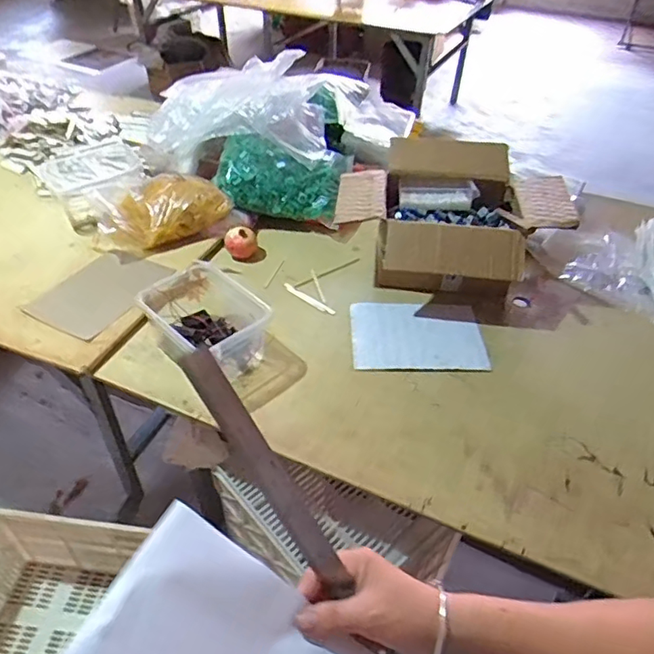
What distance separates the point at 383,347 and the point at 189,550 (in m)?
0.791

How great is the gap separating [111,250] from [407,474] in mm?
956

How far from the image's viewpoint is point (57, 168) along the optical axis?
1692 millimetres

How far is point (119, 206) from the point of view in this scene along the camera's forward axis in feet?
4.521

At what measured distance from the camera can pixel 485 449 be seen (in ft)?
3.247

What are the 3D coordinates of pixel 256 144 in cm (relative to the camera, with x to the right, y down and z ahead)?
(-19.3, -50.1, 149.4)

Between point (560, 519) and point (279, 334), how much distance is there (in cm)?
64.3

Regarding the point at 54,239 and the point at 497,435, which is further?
the point at 54,239

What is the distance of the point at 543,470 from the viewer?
0.958 meters

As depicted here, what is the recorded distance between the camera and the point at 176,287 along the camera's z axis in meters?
1.171

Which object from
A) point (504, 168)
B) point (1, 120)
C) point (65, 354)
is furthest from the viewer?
point (1, 120)

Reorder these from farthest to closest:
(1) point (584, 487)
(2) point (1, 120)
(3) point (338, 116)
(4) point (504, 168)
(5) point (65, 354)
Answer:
(2) point (1, 120)
(3) point (338, 116)
(4) point (504, 168)
(5) point (65, 354)
(1) point (584, 487)

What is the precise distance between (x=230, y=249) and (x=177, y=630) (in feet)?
3.625

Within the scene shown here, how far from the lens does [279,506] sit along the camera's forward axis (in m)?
0.439

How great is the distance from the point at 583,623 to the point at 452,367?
715 millimetres

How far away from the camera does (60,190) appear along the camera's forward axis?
1.645 metres

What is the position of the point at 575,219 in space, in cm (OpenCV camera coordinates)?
(54.9, -23.8, 120.4)

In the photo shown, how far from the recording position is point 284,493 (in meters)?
0.433

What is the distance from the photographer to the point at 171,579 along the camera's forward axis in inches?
16.06

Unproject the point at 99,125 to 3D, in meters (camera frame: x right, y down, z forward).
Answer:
(-0.782, -0.693, 1.871)

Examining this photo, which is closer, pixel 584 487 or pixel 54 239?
pixel 584 487

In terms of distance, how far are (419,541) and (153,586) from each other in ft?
2.317

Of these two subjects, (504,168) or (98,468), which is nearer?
(504,168)
